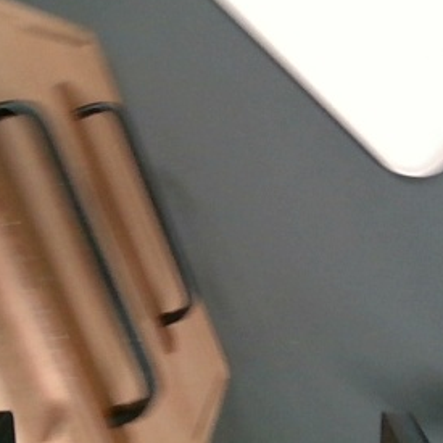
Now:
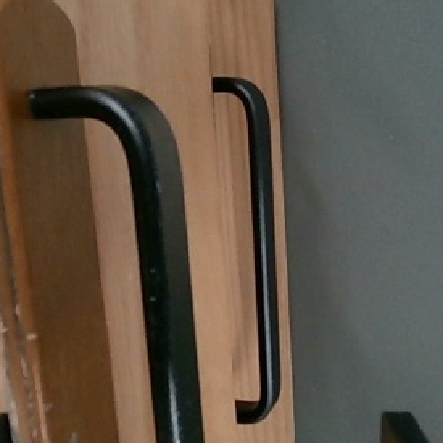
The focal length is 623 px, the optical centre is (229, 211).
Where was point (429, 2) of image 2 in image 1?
[197, 32]
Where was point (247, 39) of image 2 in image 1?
[89, 86]
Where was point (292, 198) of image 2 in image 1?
[155, 189]
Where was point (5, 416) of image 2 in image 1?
on the gripper
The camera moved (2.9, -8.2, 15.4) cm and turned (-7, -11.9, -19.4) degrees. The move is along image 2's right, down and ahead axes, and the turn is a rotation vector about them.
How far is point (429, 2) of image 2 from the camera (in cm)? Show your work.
Same point in image 1: (197, 32)
Lens distortion: small
Corrected for the turn = (197, 32) rotated by (7, 11.9, 19.4) degrees = (406, -35)
Shift in y = -35 − 2 = -37 px
Pixels from centre = -35 − 211 = -246 px
Depth = (focal length × move down − pixels from centre × move ahead) ÷ shift = (623 × (-8.2) − (-246) × 15.4) ÷ (-37) = (-5108.6 − (-3788.4)) ÷ (-37) = -1320.2 ÷ (-37) = 35.7 cm
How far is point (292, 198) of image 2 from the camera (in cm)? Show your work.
Same point in image 1: (155, 189)
Lens distortion: small
Corrected for the turn = (155, 189) rotated by (7, 11.9, 19.4) degrees = (307, 112)
Shift in y = 112 − 198 = -86 px
Pixels from centre = 112 − 211 = -99 px
Depth = (focal length × move down − pixels from centre × move ahead) ÷ shift = (623 × (-8.2) − (-99) × 15.4) ÷ (-86) = (-5108.6 − (-1524.6)) ÷ (-86) = -3584 ÷ (-86) = 41.7 cm
